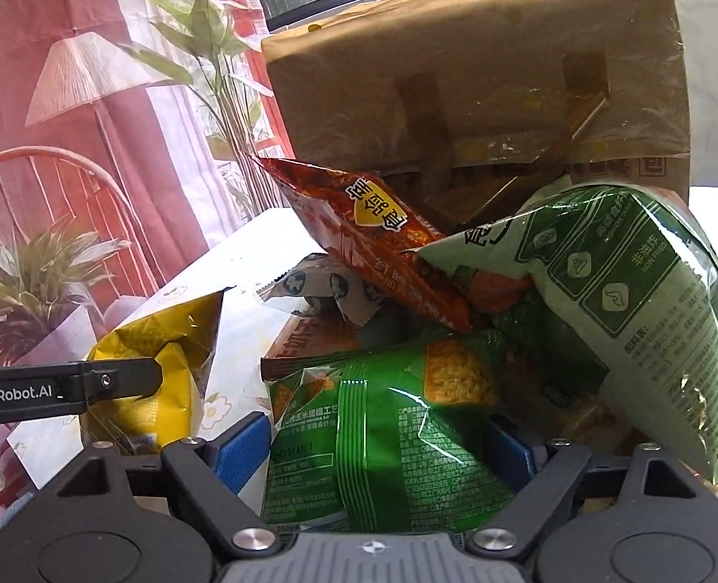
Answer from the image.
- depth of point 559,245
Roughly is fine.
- about 140 millimetres
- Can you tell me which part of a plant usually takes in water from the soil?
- The roots usually take in water from the soil.
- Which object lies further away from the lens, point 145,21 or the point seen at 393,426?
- point 145,21
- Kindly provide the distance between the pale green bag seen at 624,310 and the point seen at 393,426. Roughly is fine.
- about 89 millimetres
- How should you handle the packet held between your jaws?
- Grip gently to avoid crushing it.
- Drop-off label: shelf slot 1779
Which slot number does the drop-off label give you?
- The label gives slot 1779.
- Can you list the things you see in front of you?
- I see several snack packets in green, red and yellow, a large brown bag, a white patterned table surface, and a backdrop with a lamp, a chair and plants.
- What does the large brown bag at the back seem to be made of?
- It seems to be made of brown paper, with a shiny clear layer over it.
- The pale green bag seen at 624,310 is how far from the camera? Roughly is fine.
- about 122 millimetres
